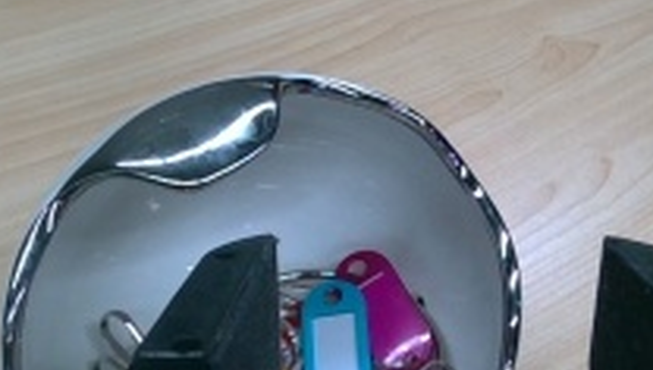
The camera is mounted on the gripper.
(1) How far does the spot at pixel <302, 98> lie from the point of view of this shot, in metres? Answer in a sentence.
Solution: Seen from the camera, the spot at pixel <302, 98> lies at a depth of 0.19 metres.
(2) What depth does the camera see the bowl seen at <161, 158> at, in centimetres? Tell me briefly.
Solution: The depth of the bowl seen at <161, 158> is 16 centimetres.
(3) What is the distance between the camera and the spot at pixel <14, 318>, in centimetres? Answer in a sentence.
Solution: The range from the camera to the spot at pixel <14, 318> is 15 centimetres.
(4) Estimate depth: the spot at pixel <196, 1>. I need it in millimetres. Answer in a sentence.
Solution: The distance from the camera to the spot at pixel <196, 1> is 358 millimetres.
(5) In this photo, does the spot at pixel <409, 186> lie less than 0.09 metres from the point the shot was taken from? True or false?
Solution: false
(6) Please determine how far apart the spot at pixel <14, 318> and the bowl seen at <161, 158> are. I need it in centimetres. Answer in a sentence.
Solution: The distance of the spot at pixel <14, 318> from the bowl seen at <161, 158> is about 5 centimetres.
